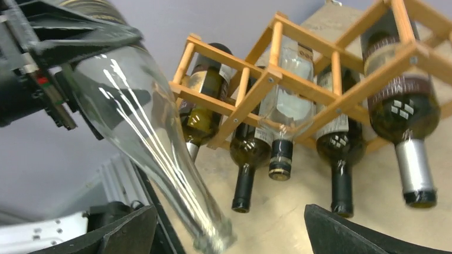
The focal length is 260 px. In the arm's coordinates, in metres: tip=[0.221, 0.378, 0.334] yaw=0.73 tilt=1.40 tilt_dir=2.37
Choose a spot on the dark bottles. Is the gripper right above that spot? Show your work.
Dark bottles: at (402, 112)
Spot straight below the gripper: below the image
Gap right in the image ≈ 0.160 m
Gap up in the image ≈ 0.148 m
Image right, in the arm's axes = (cos(yaw), sin(yaw)) = (cos(0.73), sin(0.73)) = (0.745, 0.667)
Image up, in the arm's axes = (-sin(yaw), cos(yaw)) = (-0.667, 0.745)
Move = gap right × image right + gap up × image up = 0.160 × (0.745, 0.667) + 0.148 × (-0.667, 0.745) = (0.020, 0.217) m
New position = tip + move = (0.221, 0.378) + (0.020, 0.217) = (0.241, 0.595) m
Length of the move = √(0.020² + 0.217²) = 0.218 m
Lined up (within 0.02 m)? 0.218 ≥ 0.02, so no
